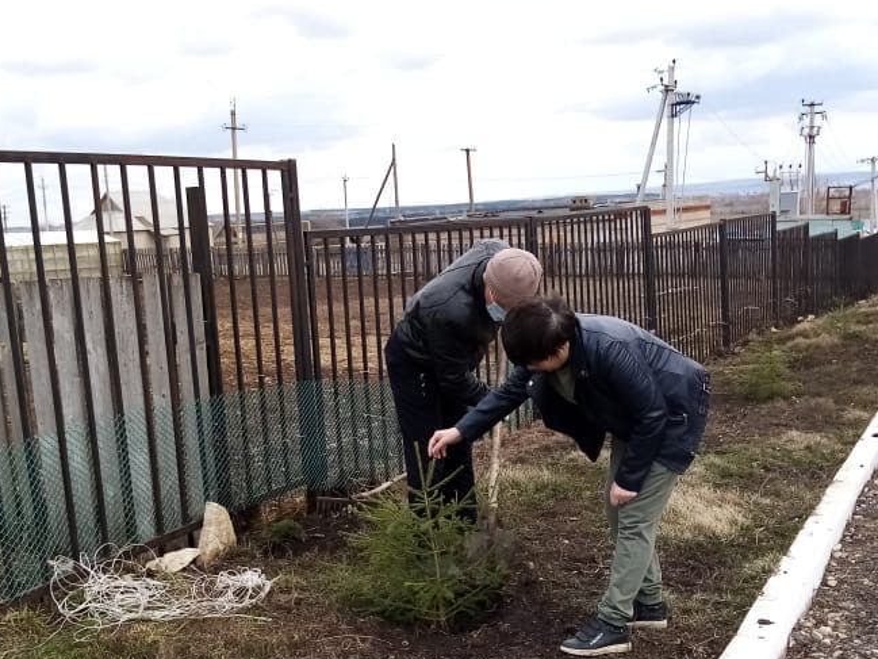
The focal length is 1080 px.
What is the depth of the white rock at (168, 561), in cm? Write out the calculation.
Edge pixels: (145, 568), (199, 553)
True size ≈ 27.3 cm
Size in pixels = √((199 - 145)² + (568 - 553)²) = 56 px
Distance from the camera = focal length · true size / size in pixels = 1080 · 27.3 / 56 = 526.5 cm
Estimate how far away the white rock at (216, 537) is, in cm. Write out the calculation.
Edge pixels: (218, 502), (207, 566)
True size ≈ 33.5 cm
Size in pixels = √((218 - 207)² + (566 - 502)²) = 65 px
Distance from the camera = focal length · true size / size in pixels = 1080 · 33.5 / 65 = 556.6 cm
